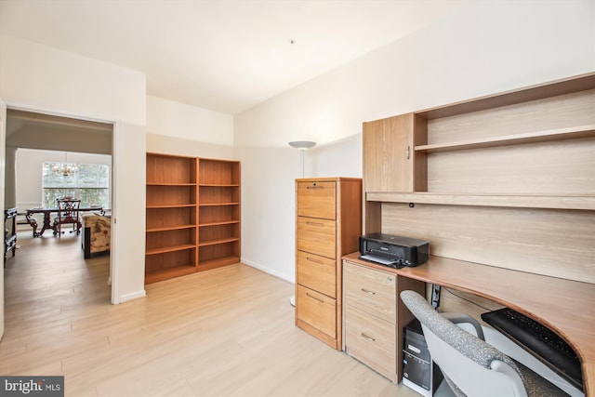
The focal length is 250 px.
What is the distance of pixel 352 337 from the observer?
6.53 feet

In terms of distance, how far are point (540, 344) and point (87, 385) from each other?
269 cm

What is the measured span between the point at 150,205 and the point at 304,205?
2.60 meters

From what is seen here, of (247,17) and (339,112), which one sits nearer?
(247,17)

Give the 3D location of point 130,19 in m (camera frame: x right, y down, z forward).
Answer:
(-1.43, -1.53, 2.14)

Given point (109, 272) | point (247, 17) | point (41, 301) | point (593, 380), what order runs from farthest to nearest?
point (109, 272)
point (41, 301)
point (247, 17)
point (593, 380)

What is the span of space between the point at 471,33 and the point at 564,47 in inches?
22.9

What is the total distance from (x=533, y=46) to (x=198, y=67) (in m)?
3.09

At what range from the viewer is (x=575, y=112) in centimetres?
150

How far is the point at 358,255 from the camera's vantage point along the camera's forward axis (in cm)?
212

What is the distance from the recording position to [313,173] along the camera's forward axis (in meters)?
3.31

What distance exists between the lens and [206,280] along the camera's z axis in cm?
365

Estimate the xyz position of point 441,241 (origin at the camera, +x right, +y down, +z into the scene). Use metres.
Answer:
(1.18, 0.35, 2.04)

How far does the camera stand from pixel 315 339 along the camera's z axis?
2.26m

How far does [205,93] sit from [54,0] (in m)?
1.86

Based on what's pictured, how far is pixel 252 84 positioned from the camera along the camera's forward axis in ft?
11.1

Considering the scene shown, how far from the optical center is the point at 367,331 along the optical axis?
6.21ft

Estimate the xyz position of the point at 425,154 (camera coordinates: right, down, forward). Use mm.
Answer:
(1068, -365, 2084)

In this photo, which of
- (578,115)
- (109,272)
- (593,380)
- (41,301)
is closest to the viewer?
(593,380)

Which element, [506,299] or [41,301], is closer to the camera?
[506,299]

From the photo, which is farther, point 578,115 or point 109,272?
point 109,272

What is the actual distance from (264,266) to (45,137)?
5390 millimetres

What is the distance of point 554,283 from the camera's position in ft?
4.84
